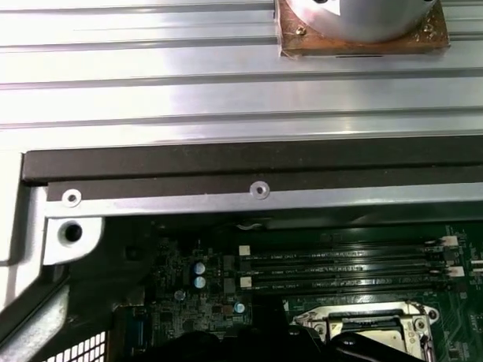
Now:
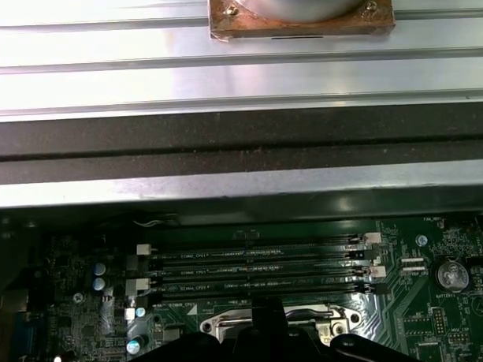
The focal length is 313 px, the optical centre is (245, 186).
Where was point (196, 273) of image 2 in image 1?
[286, 272]
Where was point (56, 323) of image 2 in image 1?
[158, 318]
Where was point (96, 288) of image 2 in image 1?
[198, 286]
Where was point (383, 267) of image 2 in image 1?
[460, 268]
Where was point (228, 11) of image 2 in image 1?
[298, 31]
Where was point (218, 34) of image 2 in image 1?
[289, 52]
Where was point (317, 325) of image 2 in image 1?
[401, 320]
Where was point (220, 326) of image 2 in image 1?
[311, 321]
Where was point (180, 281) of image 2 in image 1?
[271, 280]
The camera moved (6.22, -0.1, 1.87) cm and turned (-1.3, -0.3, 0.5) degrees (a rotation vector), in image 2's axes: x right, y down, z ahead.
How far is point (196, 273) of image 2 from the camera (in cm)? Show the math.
Same point in image 1: (286, 272)
Lens distortion: small
Corrected for the turn = (286, 272) rotated by (1.3, 0.3, -0.5) degrees = (288, 264)
Shift in x = 288 - 196 = 92 px
Pixels from centre = 288 - 245 = 43 px
Depth = (focal length * move right - pixels from centre * move ahead) / shift = (313 * 6.22 - 43 * 1.87) / 92 = (1946.86 - 80.41) / 92 = 1866.45 / 92 = 20.3 cm
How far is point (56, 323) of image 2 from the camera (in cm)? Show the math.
Same point in image 1: (158, 318)
Lens distortion: small
Corrected for the turn = (158, 318) rotated by (1.3, 0.3, -0.5) degrees = (162, 310)
Shift in x = 162 - 56 = 106 px
Pixels from centre = 162 - 245 = -83 px
Depth = (focal length * move right - pixels from centre * move ahead) / shift = (313 * 6.22 - (-83) * 1.87) / 106 = (1946.86 - (-155.21)) / 106 = 2102.07 / 106 = 19.8 cm
